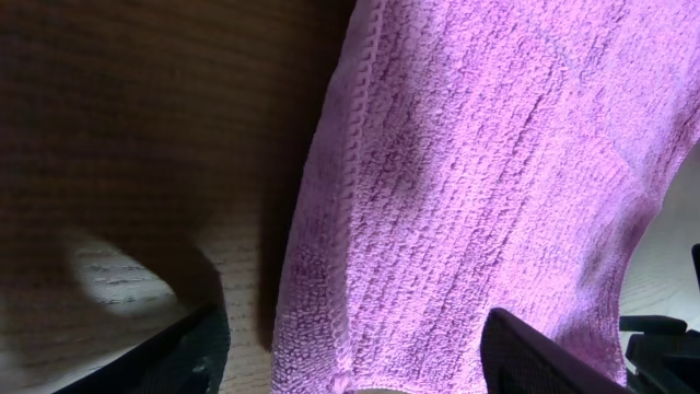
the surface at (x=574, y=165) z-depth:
0.195 m
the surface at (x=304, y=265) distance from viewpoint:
0.085 m
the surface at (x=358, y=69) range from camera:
0.080 m
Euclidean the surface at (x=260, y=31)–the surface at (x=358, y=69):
0.027 m
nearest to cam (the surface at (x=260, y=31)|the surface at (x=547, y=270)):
the surface at (x=260, y=31)
